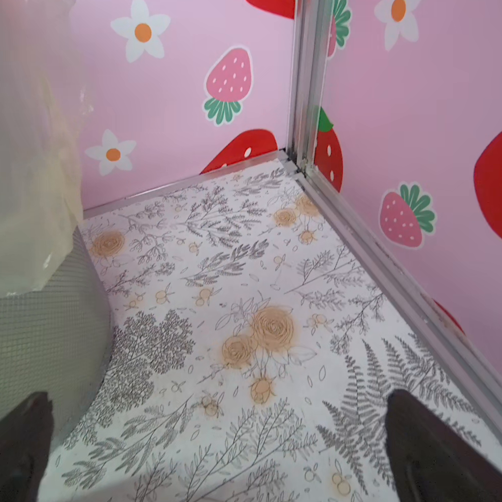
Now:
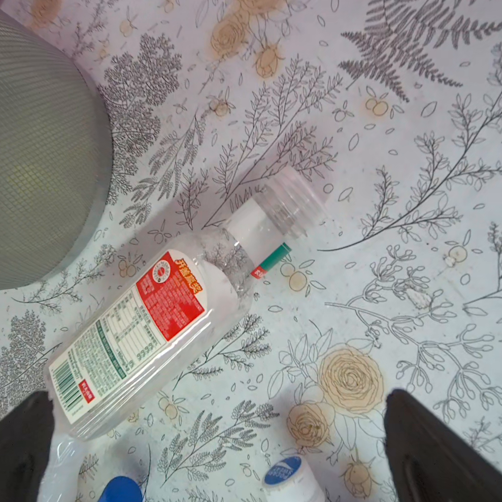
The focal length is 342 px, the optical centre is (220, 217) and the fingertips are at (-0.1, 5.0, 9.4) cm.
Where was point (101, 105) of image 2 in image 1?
[110, 345]
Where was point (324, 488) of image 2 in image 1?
out of view
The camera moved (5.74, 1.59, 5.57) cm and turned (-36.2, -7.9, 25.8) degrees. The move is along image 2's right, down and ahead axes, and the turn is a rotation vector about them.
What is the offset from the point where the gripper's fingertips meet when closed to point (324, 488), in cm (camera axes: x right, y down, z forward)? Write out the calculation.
Same point in image 1: out of view, so can't triangulate
Estimated depth ~ 22.2 cm
Right of the camera ~ 6.8 cm
Down from the camera ~ 16.5 cm
From the fingertips = (right, down, depth) - fingertips = (6.8, 16.5, 22.2) - (-0.1, 5.0, 9.4) = (6.9, 11.5, 12.8) cm
Would closing now pinch that exact spot? no
